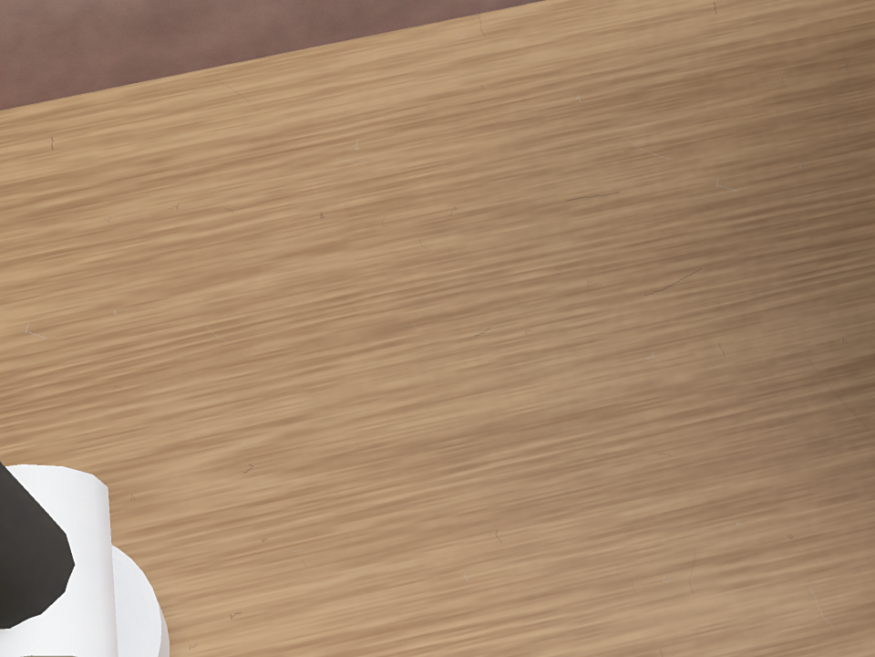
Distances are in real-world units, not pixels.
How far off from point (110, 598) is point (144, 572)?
0.10 metres

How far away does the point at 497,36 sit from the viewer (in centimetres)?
97.8

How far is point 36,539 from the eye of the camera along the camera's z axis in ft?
2.34

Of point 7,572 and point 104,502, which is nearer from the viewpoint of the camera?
point 7,572

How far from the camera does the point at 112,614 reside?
767 millimetres

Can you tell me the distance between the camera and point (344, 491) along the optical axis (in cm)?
88.6

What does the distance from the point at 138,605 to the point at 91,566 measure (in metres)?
0.07

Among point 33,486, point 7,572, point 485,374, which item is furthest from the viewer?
point 485,374

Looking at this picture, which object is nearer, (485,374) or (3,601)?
(3,601)

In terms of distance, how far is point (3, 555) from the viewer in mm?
694

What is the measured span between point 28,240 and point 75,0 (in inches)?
7.44

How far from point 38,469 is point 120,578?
3.45 inches

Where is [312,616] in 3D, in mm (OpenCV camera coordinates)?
(-51, 116, 864)

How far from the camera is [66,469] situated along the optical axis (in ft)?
2.52

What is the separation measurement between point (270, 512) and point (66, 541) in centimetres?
14.3

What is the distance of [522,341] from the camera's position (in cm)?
91.4

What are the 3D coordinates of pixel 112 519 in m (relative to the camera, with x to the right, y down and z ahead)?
(-0.134, 0.079, 0.881)

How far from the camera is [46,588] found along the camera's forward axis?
733mm

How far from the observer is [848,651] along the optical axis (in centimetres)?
85.6

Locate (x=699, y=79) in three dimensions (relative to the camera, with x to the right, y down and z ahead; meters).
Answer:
(0.119, -0.112, 0.968)

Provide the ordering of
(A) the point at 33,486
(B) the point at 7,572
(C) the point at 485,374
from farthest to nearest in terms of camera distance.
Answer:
(C) the point at 485,374
(A) the point at 33,486
(B) the point at 7,572

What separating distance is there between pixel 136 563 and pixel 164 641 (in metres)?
0.05
